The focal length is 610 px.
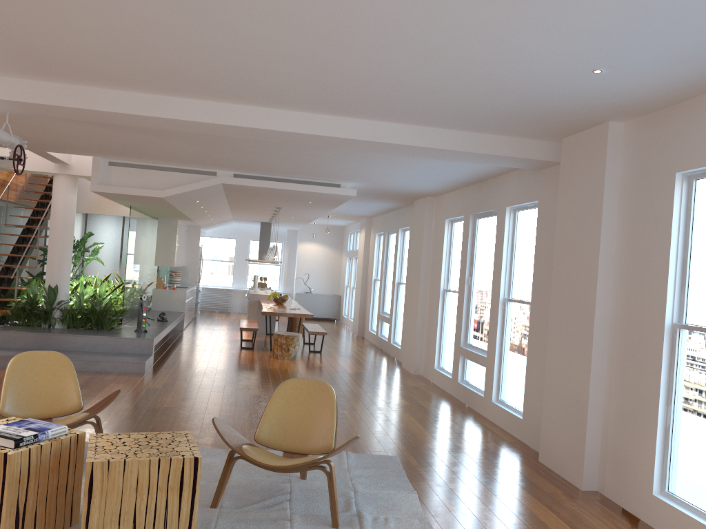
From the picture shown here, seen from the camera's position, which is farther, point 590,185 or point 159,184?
point 159,184

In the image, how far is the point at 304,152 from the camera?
6.36 m

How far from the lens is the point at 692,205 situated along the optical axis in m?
4.01

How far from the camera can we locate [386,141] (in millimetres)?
5178

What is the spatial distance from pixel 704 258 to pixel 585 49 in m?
1.61

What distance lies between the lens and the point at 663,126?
4189 millimetres

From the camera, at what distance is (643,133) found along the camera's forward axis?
4.40m

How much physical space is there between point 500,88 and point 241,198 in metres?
6.35

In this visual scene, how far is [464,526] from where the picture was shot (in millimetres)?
3781

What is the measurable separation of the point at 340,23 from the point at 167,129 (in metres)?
2.67

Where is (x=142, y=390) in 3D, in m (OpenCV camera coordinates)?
(-2.35, 1.41, 6.82)

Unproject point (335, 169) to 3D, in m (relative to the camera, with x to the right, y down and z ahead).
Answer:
(-0.21, -1.14, 7.29)

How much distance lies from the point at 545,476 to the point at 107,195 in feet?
20.9

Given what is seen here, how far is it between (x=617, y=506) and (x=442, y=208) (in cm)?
521

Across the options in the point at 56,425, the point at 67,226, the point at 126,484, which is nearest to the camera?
the point at 126,484

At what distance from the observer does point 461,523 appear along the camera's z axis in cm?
382

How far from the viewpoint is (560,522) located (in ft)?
13.0

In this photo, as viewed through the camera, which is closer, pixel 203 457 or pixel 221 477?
pixel 221 477

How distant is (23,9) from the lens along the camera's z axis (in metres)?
3.28

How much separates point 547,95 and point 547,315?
7.35ft

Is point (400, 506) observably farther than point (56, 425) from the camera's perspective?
Yes

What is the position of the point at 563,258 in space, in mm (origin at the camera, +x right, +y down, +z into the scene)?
(1767, -49, 5130)

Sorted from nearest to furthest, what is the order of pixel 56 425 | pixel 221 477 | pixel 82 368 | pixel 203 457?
pixel 56 425 → pixel 221 477 → pixel 203 457 → pixel 82 368
